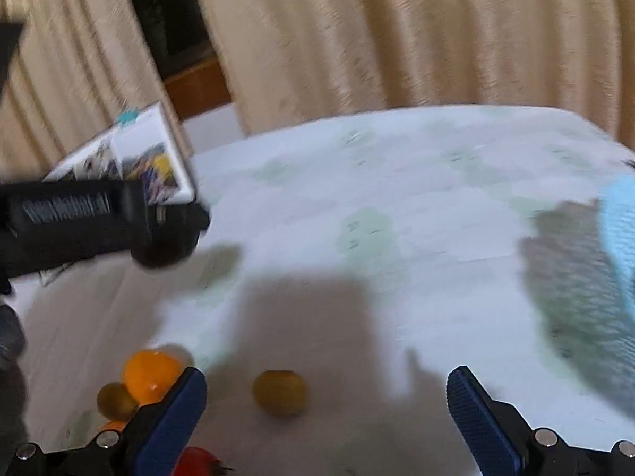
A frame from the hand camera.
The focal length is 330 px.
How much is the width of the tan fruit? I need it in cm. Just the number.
2.9
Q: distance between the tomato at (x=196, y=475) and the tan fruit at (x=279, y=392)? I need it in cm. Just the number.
6.0
